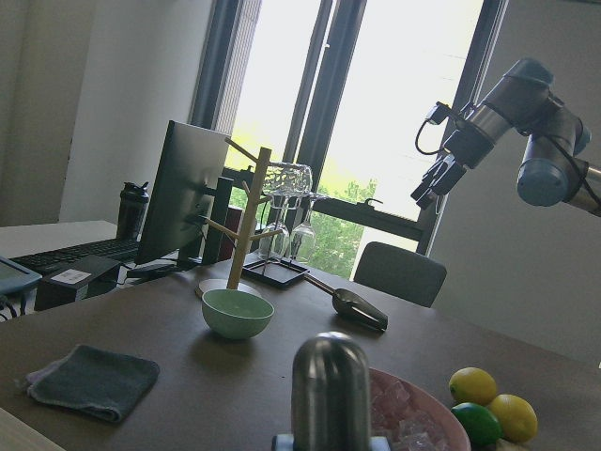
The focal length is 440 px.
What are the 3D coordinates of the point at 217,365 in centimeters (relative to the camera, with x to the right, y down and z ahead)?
(-13.0, 21.3, 68.0)

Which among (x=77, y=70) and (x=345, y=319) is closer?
(x=345, y=319)

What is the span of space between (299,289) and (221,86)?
7.552 feet

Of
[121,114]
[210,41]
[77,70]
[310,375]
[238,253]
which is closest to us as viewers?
[310,375]

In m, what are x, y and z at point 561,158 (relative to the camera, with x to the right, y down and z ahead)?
(0.470, -0.126, 0.788)

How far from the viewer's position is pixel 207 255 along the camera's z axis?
3.935ft

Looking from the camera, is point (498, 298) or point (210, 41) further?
point (210, 41)

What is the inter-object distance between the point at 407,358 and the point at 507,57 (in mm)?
1801

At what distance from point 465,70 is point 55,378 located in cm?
255.8

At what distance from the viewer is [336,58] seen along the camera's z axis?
275.8 cm

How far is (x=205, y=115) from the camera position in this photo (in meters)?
3.099

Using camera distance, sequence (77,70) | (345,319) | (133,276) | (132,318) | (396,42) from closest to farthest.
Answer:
1. (132,318)
2. (345,319)
3. (133,276)
4. (77,70)
5. (396,42)

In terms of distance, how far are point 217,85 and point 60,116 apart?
3.921ft

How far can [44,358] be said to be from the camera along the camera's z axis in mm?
582

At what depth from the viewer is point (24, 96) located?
2.182 m

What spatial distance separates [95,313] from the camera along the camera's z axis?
0.742 metres

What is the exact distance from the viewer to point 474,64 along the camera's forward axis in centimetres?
247.3

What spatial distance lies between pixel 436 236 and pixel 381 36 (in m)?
1.299

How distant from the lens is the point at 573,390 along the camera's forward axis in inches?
37.67

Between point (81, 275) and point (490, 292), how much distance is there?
6.378ft

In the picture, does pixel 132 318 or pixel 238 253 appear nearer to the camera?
pixel 132 318

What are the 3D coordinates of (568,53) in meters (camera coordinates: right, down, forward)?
(1.239, -0.810, 2.011)

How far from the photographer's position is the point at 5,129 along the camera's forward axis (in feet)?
7.253
